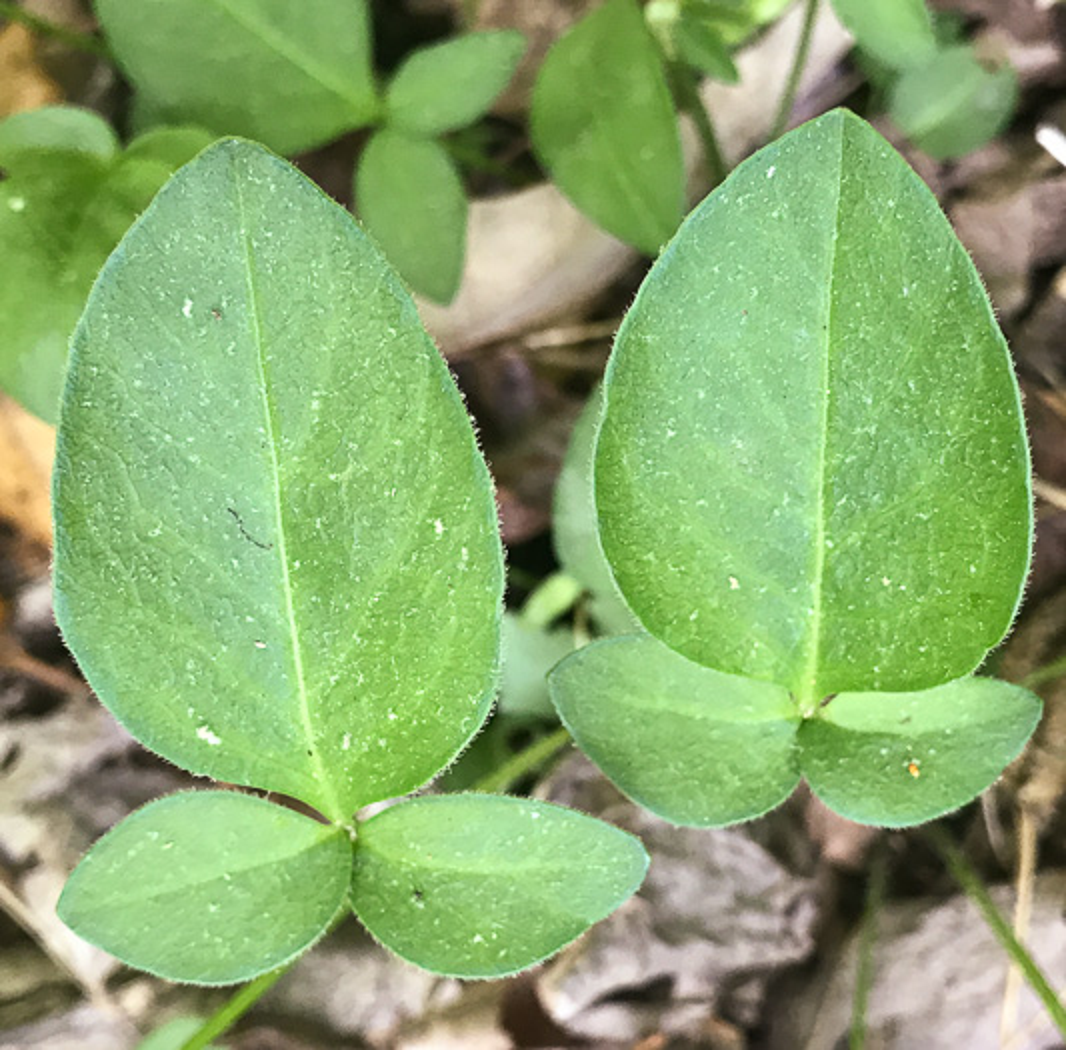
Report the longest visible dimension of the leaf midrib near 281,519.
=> 0.045 meters
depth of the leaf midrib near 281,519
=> 0.110 meters
